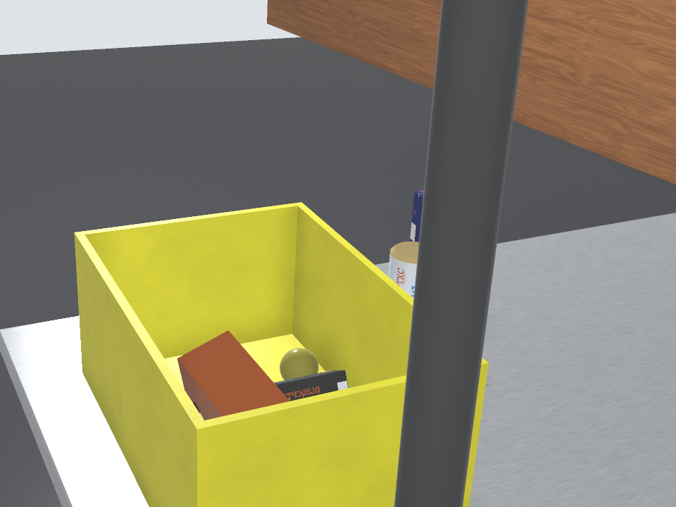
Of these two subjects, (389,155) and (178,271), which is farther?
(389,155)

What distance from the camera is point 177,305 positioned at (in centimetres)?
113.7

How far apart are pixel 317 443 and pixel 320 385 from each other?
0.560 ft

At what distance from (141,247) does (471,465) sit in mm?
424

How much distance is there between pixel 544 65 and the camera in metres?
4.51

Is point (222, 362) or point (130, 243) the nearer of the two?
point (222, 362)

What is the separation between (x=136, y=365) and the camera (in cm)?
89.4

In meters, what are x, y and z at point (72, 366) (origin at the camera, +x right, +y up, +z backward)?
(-0.297, -0.126, -1.137)

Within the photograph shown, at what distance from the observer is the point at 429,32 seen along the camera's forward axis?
5095mm

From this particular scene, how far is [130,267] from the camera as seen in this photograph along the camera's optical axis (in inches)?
42.96

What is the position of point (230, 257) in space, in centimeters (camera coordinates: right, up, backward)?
(-12.1, -0.4, -114.3)

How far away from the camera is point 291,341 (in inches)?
47.63

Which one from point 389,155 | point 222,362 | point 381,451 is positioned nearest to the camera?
point 381,451

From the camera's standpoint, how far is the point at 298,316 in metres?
1.20

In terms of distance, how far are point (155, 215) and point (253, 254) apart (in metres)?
2.40

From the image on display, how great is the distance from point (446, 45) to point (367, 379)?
601 mm

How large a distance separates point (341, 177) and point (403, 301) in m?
2.99

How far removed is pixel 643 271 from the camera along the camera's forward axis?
1.45m

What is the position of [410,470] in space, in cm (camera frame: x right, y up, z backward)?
(4.4, -12.9, -60.7)

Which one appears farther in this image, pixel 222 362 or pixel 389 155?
pixel 389 155

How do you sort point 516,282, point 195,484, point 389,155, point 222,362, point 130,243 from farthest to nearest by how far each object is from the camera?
point 389,155 → point 516,282 → point 130,243 → point 222,362 → point 195,484

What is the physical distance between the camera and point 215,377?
89.1cm

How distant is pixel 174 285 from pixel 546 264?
0.58 meters
